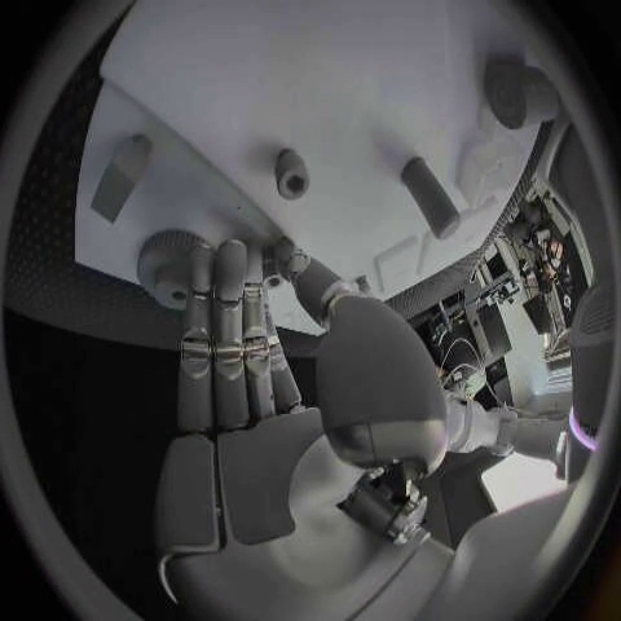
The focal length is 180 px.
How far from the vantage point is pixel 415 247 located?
169 mm

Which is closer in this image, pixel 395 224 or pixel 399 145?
pixel 399 145

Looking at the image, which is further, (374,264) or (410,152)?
(374,264)

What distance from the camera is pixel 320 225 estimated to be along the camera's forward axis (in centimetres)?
10.7

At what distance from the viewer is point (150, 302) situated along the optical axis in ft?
0.424

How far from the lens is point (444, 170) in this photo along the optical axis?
8.1 centimetres

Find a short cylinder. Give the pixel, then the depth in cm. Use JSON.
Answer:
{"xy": [293, 172], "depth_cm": 5.5}

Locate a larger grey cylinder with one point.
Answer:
[522, 95]

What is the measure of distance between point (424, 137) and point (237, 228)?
0.381 feet

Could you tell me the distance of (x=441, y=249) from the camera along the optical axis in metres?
0.194

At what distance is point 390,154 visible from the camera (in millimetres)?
70

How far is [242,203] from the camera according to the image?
88 mm

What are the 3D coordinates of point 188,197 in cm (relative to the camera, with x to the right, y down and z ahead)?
(-6.0, -4.6, 7.1)

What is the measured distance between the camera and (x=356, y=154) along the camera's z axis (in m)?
0.068

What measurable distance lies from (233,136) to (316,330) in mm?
311

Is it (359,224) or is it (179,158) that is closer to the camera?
(179,158)

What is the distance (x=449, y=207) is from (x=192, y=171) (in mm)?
122

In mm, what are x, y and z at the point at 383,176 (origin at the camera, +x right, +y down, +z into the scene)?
(44, -60, 82)

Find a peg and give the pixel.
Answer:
[123,175]

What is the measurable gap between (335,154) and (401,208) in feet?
0.239
